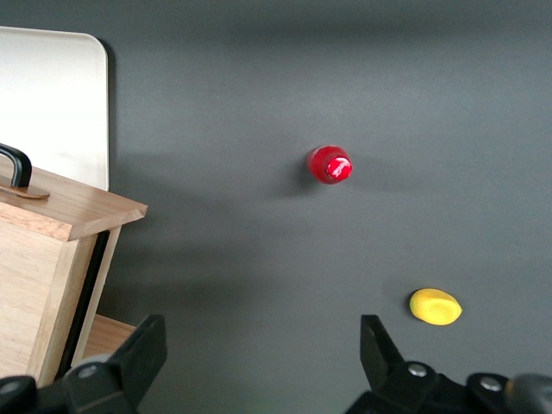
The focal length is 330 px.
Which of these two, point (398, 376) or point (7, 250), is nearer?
point (398, 376)

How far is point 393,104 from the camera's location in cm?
53.7

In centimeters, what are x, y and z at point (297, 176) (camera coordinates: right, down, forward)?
(3.0, -5.2, 55.5)

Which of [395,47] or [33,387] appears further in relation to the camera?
[395,47]

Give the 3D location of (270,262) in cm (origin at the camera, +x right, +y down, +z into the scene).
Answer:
(-1.7, 9.6, 57.9)

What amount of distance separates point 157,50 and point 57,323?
0.418 m

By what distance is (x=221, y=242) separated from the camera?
1.882ft

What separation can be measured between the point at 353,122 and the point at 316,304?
1.051ft

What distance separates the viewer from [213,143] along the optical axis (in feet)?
1.793

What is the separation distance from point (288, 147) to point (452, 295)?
393mm

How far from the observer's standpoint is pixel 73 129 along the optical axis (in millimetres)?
542

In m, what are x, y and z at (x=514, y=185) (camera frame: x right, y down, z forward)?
(0.398, -0.038, 0.558)

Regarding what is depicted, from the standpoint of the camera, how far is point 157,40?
0.521 meters

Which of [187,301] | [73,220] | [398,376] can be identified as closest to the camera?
[398,376]

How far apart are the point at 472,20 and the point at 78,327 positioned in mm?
688

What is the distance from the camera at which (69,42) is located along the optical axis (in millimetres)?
520

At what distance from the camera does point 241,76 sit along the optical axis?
53.0cm

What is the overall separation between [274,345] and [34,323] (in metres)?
0.386

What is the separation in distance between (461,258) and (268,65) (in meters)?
0.463

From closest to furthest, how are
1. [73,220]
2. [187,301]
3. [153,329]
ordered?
[153,329]
[73,220]
[187,301]

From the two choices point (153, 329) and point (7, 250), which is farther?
point (7, 250)

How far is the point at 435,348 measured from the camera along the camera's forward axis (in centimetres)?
60.7

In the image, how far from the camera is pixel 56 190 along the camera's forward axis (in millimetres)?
334
